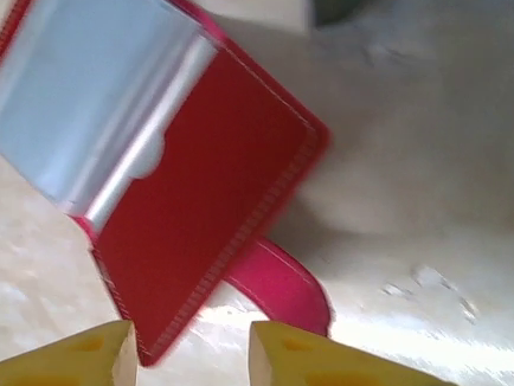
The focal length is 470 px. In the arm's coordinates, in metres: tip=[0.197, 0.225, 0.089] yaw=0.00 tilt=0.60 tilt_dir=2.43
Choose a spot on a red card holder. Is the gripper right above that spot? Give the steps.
Red card holder: pixel (227, 143)
Where the gripper would land: (285, 262)
Error right in the picture: about -0.017 m
Error up in the picture: about 0.038 m
Picture right, in the arm's axes = (cos(yaw), sin(yaw)) = (cos(0.00), sin(0.00)) = (1.000, 0.000)
Picture up, in the arm's axes = (-sin(yaw), cos(yaw)) = (0.000, 1.000)
Move = error right * picture right + error up * picture up = -0.017 * (1.000, 0.000) + 0.038 * (0.000, 1.000) = (-0.017, 0.038) m
Target = tip + move = (0.197, 0.225) + (-0.017, 0.038) = (0.180, 0.263) m
Length of the move = sqrt((-0.017)^2 + 0.038^2) = 0.042 m
Lined up (within 0.02 m)? 0.042 >= 0.02, so no
